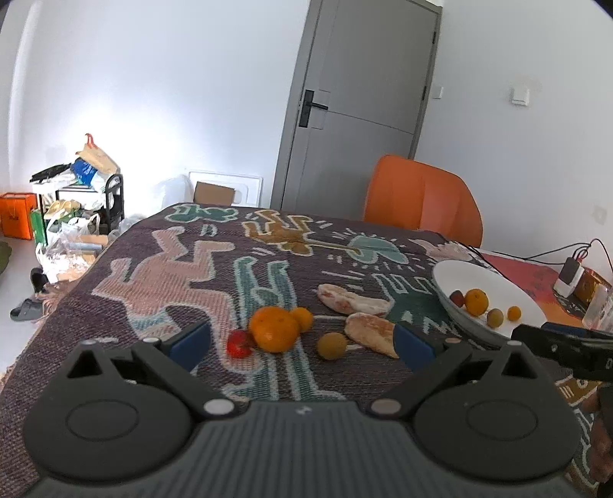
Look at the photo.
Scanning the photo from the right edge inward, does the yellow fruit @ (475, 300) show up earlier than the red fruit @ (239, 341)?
Yes
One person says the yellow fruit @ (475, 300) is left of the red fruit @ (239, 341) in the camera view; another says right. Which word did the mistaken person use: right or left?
Left
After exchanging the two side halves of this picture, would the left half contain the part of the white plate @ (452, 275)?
Yes
